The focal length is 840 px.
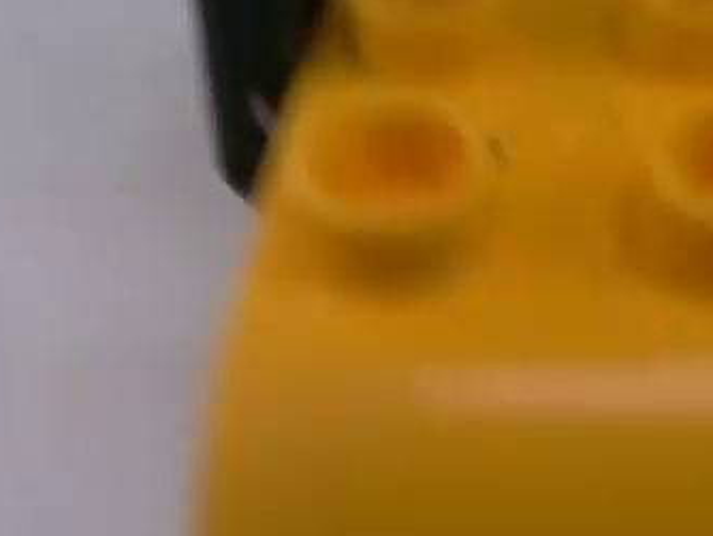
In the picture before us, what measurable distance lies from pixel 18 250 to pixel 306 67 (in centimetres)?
11.9

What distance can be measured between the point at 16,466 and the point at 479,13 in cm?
10.3

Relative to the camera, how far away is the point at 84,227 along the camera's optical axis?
0.16m

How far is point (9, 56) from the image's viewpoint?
0.663 feet

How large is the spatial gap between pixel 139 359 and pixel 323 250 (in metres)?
0.10

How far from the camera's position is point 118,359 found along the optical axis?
138 mm

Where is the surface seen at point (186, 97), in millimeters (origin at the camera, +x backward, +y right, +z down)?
(-184, -34, -35)

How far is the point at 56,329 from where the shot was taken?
145mm

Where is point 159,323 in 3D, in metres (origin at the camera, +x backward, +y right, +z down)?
(-0.142, -0.031, 0.009)

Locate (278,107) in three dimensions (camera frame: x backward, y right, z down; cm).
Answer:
(-5.4, -0.5, -1.0)

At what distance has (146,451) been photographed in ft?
0.41

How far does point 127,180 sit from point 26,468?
0.06 m

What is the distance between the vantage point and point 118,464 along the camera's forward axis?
12.5 cm

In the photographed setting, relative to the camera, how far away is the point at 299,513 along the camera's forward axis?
1.50 inches

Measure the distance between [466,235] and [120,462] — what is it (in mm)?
97

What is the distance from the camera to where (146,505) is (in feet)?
0.39

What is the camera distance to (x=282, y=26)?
0.05m

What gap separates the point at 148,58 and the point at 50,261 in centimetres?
6.0
